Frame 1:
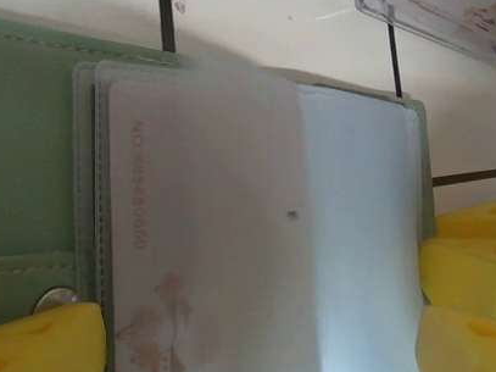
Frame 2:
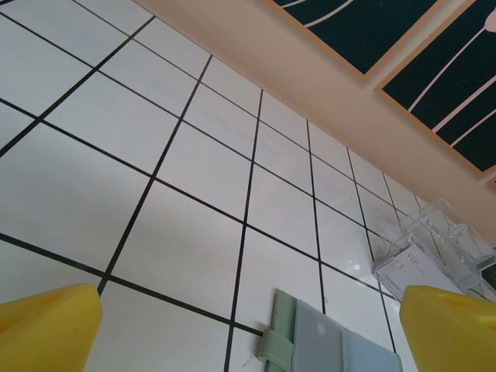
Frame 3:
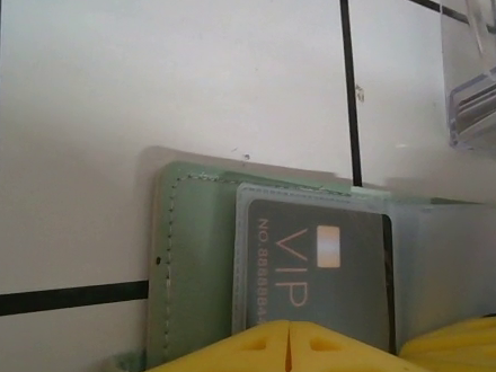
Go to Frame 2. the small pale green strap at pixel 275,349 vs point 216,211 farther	point 216,211
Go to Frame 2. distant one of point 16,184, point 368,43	point 368,43
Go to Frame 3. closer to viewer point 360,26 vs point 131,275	point 131,275
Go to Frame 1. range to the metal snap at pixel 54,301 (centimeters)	9.8
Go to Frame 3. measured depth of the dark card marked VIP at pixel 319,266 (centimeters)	11.7
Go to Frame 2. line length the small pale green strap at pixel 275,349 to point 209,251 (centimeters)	9.2
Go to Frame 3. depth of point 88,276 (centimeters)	9.6
